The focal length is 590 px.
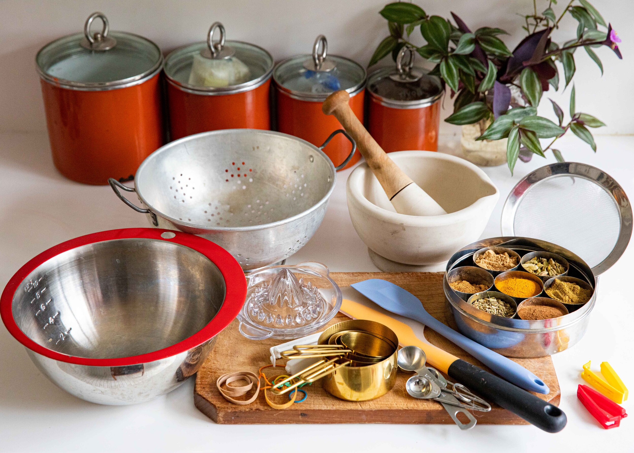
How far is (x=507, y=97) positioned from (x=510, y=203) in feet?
0.72

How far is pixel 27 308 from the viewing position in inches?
28.2

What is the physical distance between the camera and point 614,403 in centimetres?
70

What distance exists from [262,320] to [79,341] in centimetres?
24

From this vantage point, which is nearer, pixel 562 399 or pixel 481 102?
pixel 562 399

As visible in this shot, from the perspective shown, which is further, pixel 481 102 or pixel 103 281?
pixel 481 102

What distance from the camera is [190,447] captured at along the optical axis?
0.66 metres

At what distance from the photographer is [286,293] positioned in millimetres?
830

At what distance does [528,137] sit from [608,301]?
317 mm

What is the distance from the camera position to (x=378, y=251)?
913mm

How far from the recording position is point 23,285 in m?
0.71

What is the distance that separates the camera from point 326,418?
0.68m

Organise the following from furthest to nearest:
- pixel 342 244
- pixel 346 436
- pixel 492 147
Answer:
1. pixel 492 147
2. pixel 342 244
3. pixel 346 436

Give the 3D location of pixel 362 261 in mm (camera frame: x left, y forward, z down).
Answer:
(-76, 983, 58)

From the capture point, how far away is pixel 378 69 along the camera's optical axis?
1.22m

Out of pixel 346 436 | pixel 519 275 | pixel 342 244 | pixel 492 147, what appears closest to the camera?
pixel 346 436

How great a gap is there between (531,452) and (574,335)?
0.55 feet

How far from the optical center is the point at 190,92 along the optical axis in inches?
43.0

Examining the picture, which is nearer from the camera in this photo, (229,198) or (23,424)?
(23,424)

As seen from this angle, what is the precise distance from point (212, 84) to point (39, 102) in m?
0.46

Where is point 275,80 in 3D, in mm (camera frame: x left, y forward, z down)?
(81, 1149, -286)

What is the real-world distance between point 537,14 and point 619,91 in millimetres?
272

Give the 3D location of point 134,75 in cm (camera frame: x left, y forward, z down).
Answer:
(34, 109, -28)
